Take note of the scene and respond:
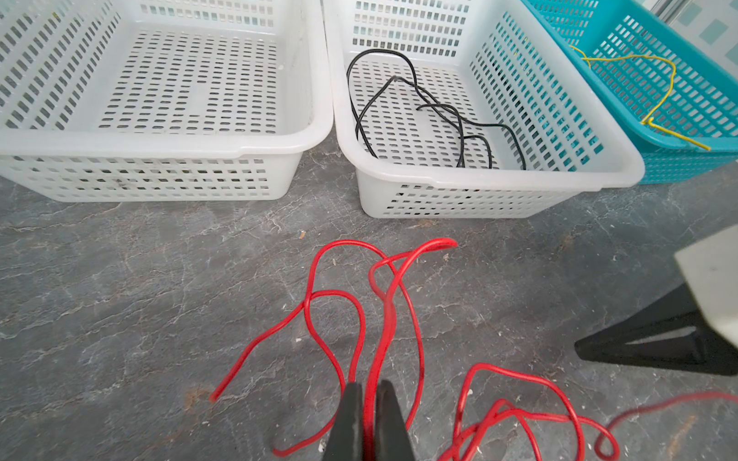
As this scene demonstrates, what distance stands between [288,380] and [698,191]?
0.603 meters

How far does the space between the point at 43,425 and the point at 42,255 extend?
4.60 inches

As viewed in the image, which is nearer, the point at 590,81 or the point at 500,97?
the point at 590,81

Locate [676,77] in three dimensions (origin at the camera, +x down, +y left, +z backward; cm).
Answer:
(-21.5, -46.0, -46.7)

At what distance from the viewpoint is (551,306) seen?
299 millimetres

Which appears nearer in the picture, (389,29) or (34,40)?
(34,40)

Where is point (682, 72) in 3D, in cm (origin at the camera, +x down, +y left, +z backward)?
(-22.0, -46.4, -46.2)

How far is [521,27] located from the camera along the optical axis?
397mm

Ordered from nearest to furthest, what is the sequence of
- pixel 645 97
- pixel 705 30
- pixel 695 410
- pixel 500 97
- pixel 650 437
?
1. pixel 650 437
2. pixel 695 410
3. pixel 500 97
4. pixel 645 97
5. pixel 705 30

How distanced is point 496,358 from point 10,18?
469 mm

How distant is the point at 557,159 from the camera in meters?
0.333

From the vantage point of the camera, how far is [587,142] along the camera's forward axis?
11.98 inches

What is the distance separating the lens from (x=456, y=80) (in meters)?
0.472

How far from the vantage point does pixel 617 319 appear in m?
0.306

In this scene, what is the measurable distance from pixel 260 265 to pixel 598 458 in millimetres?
298

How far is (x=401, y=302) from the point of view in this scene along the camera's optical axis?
0.270m

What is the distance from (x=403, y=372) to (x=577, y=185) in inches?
7.39

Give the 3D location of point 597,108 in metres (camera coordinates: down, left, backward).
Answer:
(-0.111, -0.221, -0.301)

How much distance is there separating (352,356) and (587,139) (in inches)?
11.54

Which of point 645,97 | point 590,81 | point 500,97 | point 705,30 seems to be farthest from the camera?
point 705,30

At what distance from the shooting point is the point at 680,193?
44.2 cm

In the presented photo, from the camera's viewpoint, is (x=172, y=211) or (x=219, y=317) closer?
(x=219, y=317)

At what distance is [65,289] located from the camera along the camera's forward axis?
0.728 feet
